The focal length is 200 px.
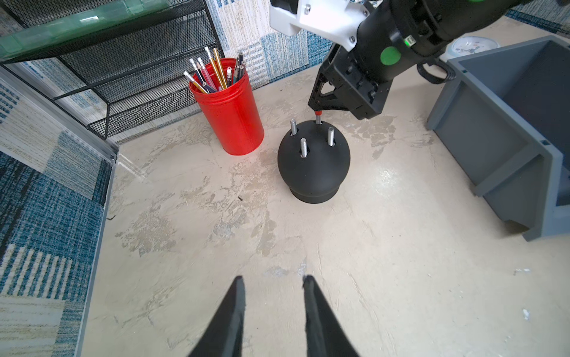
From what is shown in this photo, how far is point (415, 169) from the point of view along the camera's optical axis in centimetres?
35.4

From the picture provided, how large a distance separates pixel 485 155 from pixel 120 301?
0.602m

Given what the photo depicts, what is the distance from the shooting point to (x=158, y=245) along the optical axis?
36.6cm

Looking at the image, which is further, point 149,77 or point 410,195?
point 149,77

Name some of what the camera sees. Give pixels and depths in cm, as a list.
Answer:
- black dome [313, 167]: 27.8 cm
- worktop [308, 241]: 32.1 cm
- grey bin [493, 123]: 27.0 cm
- red cup [231, 117]: 36.9 cm
- red sleeve [317, 113]: 28.5 cm

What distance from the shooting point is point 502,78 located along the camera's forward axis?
34.7cm

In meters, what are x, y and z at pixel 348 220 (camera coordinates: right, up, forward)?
(0.120, -0.071, 0.328)

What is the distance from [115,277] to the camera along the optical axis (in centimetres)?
34.9

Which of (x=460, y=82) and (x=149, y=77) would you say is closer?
(x=460, y=82)

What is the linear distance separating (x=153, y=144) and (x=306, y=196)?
43.3 cm

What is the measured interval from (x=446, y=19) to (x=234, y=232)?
34.7 centimetres

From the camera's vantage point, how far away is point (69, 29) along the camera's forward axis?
0.284 m

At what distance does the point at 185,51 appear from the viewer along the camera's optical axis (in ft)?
1.571

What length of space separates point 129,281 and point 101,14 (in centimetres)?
39.0

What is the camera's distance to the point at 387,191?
341mm

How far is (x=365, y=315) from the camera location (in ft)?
0.848

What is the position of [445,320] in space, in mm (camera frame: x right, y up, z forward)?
(206, -166, 241)

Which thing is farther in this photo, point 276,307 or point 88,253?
point 88,253
